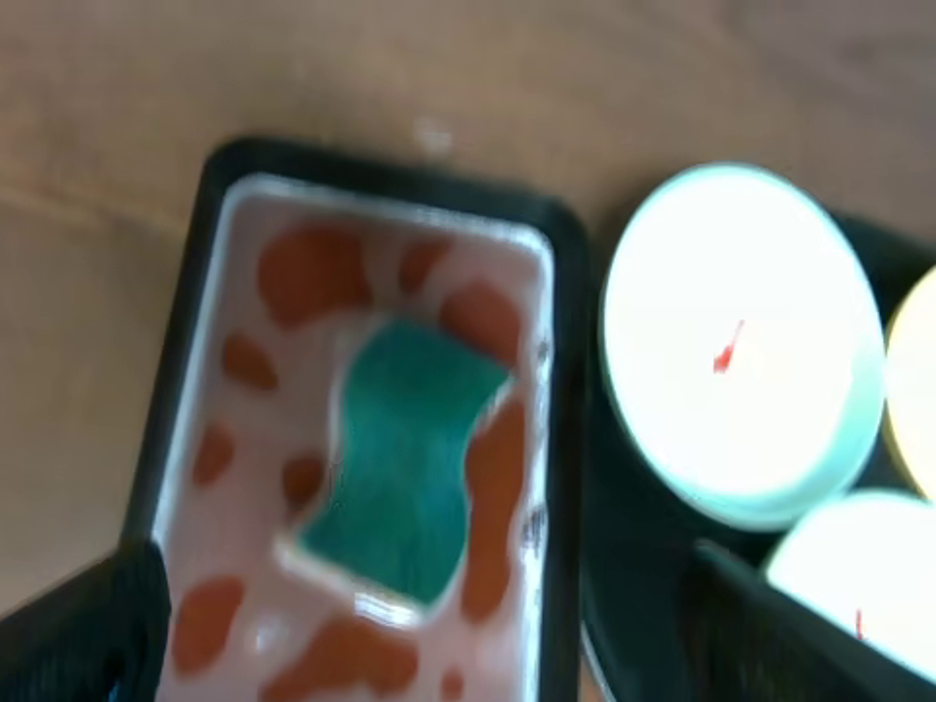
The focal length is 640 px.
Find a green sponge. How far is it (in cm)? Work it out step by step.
Position in the image: (389, 529)
Endpoints: (371, 583), (442, 333)
Apparent size = sqrt((442 - 371)^2 + (583 - 333)^2) = 260 px
Actual size: about 11.2 cm
Depth = focal length * actual size / apparent size = 640 * 11.2 / 260 = 27.6 cm
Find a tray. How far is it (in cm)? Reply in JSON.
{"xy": [644, 529], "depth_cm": 31.7}
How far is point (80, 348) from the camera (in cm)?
28.4
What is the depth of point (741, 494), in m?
0.33
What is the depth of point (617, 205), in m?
0.37
